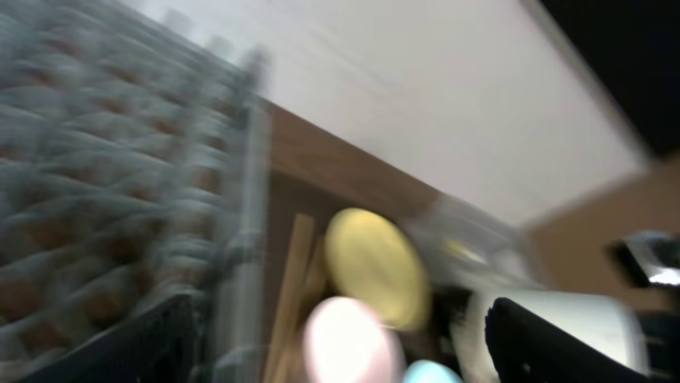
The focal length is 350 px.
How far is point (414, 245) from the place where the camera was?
2.046 ft

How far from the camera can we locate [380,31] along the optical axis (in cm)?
51.1

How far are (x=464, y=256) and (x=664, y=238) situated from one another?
0.422 m

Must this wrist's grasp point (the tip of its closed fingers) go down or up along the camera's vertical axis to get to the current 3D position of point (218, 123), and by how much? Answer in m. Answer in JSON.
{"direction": "up", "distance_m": 0.116}

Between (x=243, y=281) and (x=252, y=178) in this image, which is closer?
(x=243, y=281)

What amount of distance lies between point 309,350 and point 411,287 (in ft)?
0.736

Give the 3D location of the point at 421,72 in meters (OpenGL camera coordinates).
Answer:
(0.131, 0.198, -0.575)

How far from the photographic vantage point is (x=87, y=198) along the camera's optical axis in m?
0.303

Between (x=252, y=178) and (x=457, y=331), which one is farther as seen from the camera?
(x=457, y=331)

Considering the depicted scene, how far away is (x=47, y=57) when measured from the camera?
1.132 ft

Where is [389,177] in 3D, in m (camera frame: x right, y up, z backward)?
(0.097, 0.030, -0.713)

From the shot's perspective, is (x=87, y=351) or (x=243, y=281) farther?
(x=243, y=281)

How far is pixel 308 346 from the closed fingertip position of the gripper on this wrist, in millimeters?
321

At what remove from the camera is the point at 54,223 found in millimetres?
279

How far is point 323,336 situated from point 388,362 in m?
0.079

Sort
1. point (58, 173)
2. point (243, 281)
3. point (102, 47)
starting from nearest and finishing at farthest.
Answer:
1. point (243, 281)
2. point (58, 173)
3. point (102, 47)

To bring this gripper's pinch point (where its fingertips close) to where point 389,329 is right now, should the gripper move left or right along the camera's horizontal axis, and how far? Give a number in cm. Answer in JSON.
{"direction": "right", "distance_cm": 6.7}

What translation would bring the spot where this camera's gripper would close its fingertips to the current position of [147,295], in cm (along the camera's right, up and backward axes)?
(-16.8, -5.6, -20.0)

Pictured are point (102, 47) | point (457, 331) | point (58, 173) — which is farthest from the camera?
point (457, 331)

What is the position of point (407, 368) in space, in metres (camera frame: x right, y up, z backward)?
(0.087, -0.238, -0.462)

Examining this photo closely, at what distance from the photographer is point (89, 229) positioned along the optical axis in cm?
29.3

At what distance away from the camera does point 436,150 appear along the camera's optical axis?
72.5 centimetres

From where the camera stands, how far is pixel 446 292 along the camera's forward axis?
24.00 inches

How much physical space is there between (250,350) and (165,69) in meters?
0.367

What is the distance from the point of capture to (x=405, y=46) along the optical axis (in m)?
0.534

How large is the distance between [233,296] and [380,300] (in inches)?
11.05

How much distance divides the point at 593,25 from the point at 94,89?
0.714 m
